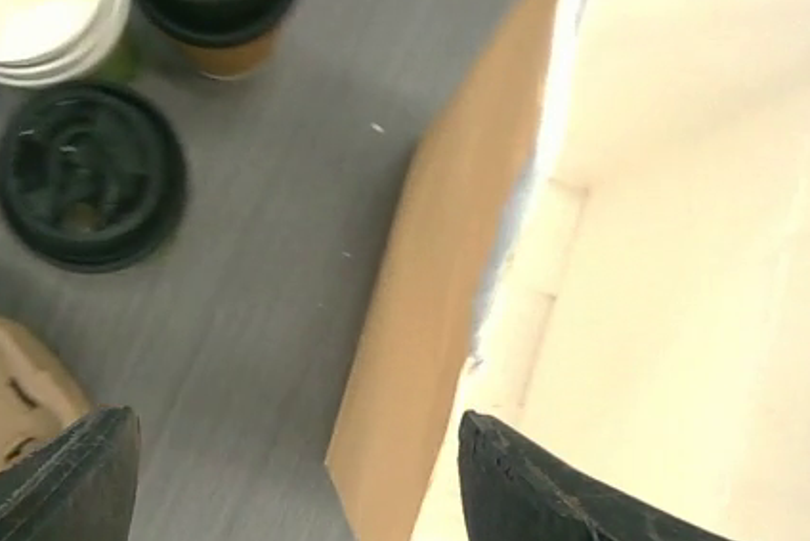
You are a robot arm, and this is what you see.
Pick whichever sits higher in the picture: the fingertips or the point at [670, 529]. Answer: The fingertips are higher in the picture.
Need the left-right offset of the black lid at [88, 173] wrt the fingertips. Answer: Roughly 96 millimeters left.
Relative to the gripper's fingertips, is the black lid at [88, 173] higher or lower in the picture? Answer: In the picture, the black lid at [88, 173] appears higher than the gripper's fingertips.
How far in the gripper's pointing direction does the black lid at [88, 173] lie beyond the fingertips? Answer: The black lid at [88, 173]: 189 millimeters.
